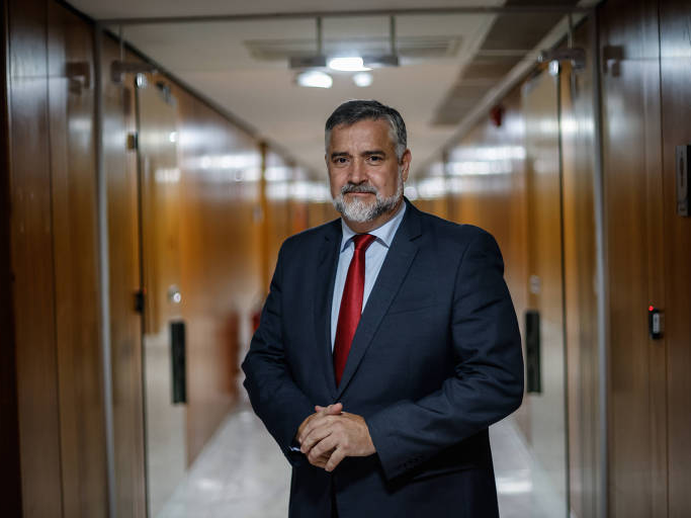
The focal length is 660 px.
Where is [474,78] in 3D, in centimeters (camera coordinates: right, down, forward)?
(76, -106, 387)

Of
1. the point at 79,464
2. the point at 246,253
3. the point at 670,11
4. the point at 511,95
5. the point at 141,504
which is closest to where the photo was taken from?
the point at 670,11

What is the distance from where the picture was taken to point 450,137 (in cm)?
413

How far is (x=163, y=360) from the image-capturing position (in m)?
3.99

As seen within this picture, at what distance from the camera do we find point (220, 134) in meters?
5.38

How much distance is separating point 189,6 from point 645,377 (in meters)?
2.39

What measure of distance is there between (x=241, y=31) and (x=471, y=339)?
2.18 m

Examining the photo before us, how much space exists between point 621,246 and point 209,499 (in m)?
2.72

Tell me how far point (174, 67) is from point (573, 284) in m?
2.51

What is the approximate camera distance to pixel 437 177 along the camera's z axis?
354cm

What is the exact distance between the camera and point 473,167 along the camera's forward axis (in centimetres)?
455

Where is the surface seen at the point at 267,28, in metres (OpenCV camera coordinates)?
(-0.37, -1.09, 3.12)

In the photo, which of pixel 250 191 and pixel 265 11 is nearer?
pixel 265 11

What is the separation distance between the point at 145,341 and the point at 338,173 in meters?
2.21

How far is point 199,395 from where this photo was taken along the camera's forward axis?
191 inches

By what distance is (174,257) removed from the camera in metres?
4.15

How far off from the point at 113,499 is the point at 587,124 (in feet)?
9.24

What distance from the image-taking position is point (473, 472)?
1674 millimetres

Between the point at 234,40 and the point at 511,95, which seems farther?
the point at 511,95

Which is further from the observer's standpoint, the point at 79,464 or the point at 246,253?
the point at 246,253

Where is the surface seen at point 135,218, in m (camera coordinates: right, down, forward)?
(-1.09, -0.21, 3.43)

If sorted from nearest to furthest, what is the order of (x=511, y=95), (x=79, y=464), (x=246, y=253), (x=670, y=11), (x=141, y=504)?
(x=670, y=11), (x=79, y=464), (x=141, y=504), (x=511, y=95), (x=246, y=253)

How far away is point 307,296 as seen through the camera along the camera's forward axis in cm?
175
